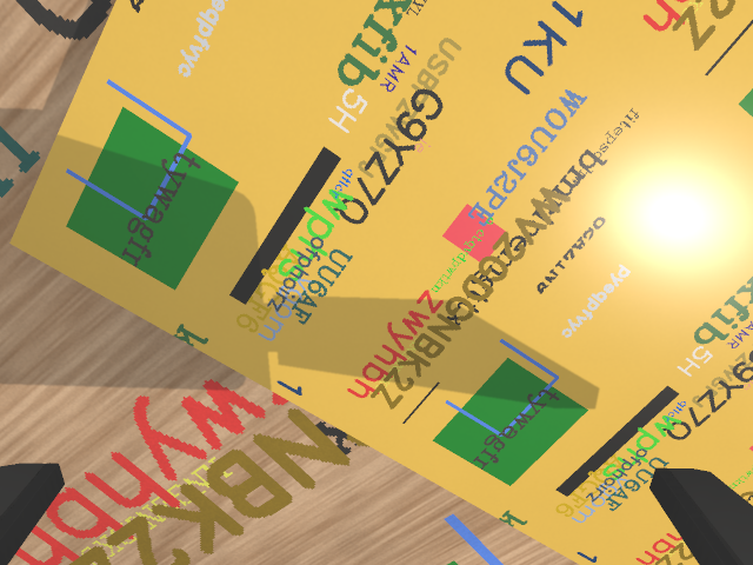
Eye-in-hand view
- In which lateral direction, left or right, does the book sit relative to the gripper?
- To grasp the book, the jaws have to slide right.
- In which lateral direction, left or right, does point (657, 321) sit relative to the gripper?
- To grasp point (657, 321), the jaws have to slide right.
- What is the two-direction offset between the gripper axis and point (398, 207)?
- The horizontal and vertical correction to target point (398, 207) is 0.7 cm to the right and 4.4 cm up.
